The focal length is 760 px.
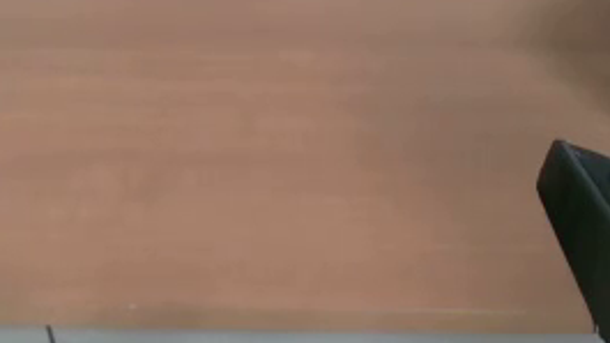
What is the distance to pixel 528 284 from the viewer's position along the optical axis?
1.303ft

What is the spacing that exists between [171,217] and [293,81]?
0.152 metres

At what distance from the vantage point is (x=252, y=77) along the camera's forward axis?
52.0cm

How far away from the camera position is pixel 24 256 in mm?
382

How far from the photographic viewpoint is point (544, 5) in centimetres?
62.3

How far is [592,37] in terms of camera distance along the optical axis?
0.590m

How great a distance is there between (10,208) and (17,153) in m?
0.049

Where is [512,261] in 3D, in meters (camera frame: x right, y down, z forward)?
(0.109, 0.048, 0.409)

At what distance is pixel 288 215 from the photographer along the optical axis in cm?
42.2

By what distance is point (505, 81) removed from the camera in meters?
0.536

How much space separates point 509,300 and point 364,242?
79mm

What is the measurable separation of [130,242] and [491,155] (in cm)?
22.7

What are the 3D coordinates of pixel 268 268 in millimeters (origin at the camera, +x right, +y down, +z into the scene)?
(-20, 50, 391)

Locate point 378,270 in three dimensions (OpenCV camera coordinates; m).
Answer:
(0.038, 0.052, 0.397)

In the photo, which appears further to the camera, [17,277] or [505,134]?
[505,134]

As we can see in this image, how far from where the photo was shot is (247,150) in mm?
460

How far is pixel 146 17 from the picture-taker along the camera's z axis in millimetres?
571

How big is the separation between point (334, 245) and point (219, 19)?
0.801 feet

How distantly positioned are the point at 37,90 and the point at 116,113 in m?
0.062
